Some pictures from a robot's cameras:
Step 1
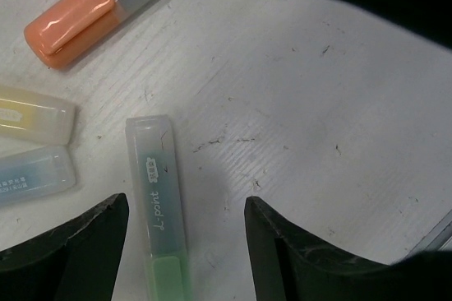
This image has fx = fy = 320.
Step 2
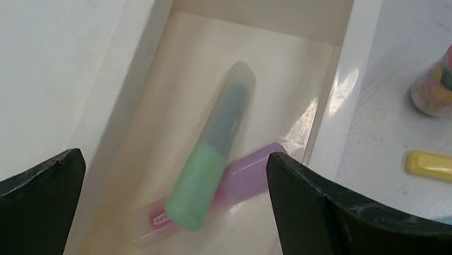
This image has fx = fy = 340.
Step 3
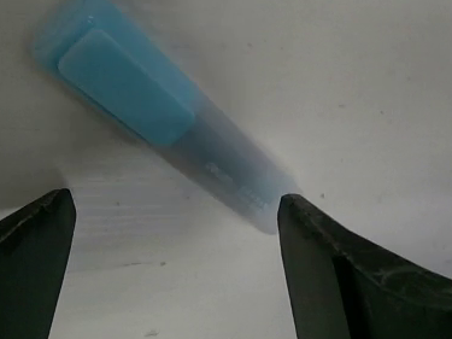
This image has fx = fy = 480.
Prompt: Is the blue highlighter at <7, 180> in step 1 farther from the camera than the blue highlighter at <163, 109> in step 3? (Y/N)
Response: Y

